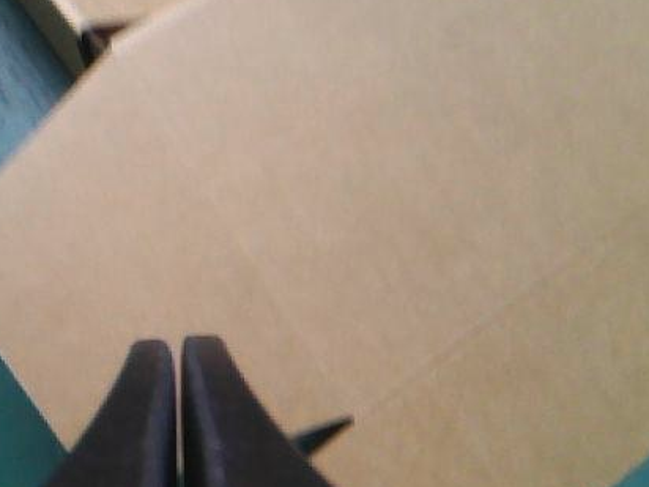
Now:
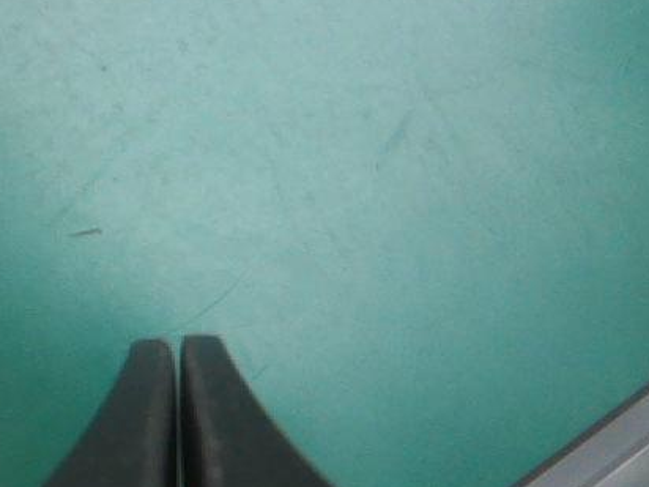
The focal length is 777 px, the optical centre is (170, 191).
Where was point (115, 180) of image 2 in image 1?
hidden
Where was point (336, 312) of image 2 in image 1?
out of view
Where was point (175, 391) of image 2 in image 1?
on the gripper
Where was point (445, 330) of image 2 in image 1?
out of view
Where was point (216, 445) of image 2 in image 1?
on the gripper
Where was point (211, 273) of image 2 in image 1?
out of view
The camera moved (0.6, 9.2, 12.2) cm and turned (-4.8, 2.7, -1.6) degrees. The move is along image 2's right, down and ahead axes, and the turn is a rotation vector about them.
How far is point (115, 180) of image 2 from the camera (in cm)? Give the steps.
Same point in image 1: hidden, so can't triangulate
Depth by eye ≈ 23.5 cm
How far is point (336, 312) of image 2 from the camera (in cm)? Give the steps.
Same point in image 1: out of view, so can't triangulate
Depth by eye ≈ 23.2 cm
